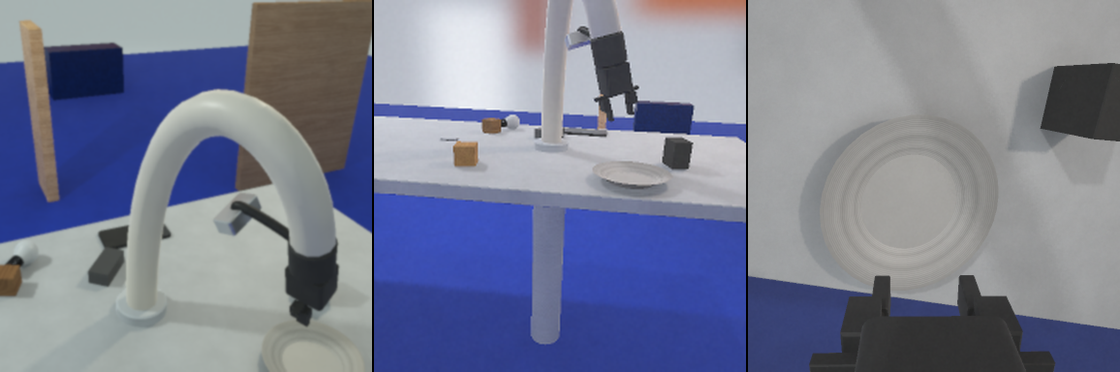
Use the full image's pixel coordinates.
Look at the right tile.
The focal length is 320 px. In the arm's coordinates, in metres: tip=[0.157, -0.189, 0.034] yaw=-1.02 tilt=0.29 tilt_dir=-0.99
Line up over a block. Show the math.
Block: at (1096, 101)
Where the gripper would land: (874, 203)
Gap right in the image ≈ 0.164 m
Gap up in the image ≈ 0.084 m
Image right, in the arm's axes = (cos(yaw), sin(yaw)) = (cos(-1.02), sin(-1.02)) = (0.523, -0.852)
Image up, in the arm's axes = (-sin(yaw), cos(yaw)) = (0.852, 0.523)
Move = gap right · image right + gap up · image up = 0.164 · (0.523, -0.852) + 0.084 · (0.852, 0.523) = (0.157, -0.096) m
Goal = tip + move = (0.157, -0.189) + (0.157, -0.096) = (0.314, -0.285) m
Length of the move = √(0.157² + (-0.096)²) = 0.184 m
Lined up before the move (within 0.02 m)? 0.184 ≥ 0.02, so no
